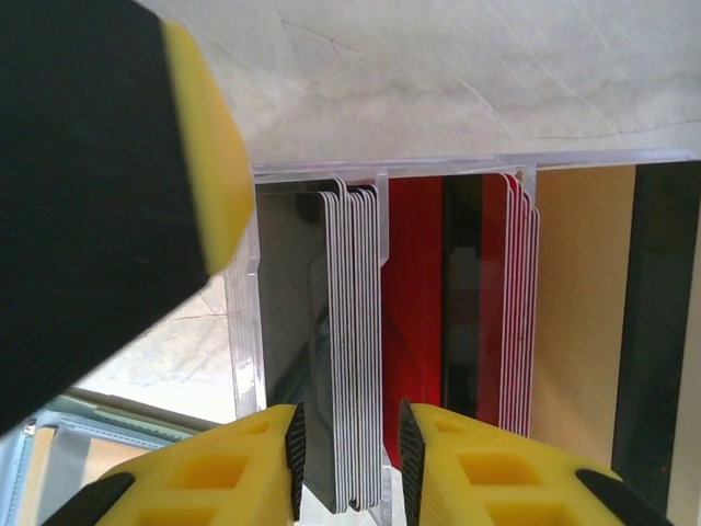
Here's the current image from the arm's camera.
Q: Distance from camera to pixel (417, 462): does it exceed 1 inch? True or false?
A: True
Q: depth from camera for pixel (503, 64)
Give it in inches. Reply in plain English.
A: Pixel (503, 64) appears at a camera distance of 5.8 inches.
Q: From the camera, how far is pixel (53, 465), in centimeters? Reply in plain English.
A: Pixel (53, 465) appears at a camera distance of 15.8 centimeters.
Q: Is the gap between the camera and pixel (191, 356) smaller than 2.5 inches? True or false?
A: False
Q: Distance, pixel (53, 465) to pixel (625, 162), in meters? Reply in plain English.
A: The vector from pixel (53, 465) to pixel (625, 162) has a length of 0.237 meters.
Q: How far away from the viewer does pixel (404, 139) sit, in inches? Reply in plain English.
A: Pixel (404, 139) sits 5.9 inches from the camera.
